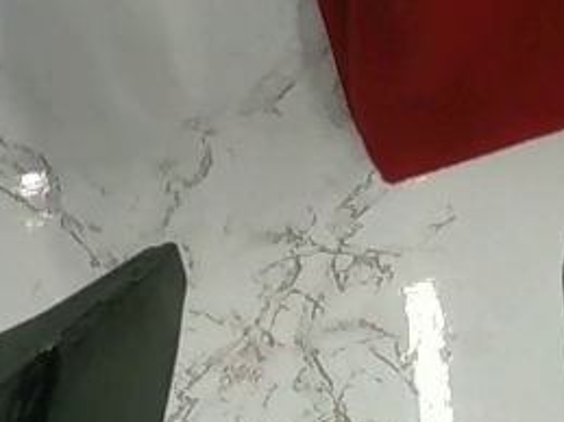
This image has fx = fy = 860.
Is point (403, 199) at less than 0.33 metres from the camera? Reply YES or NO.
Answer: YES.
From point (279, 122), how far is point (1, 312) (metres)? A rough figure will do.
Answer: ~0.07 metres
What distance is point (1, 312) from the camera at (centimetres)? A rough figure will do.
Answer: It's 18 centimetres away.
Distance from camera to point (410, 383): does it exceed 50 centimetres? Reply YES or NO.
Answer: NO.
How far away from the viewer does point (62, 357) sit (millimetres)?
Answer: Depth: 99 millimetres.
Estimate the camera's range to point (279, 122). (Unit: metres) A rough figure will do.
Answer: Looks like 0.17 metres.
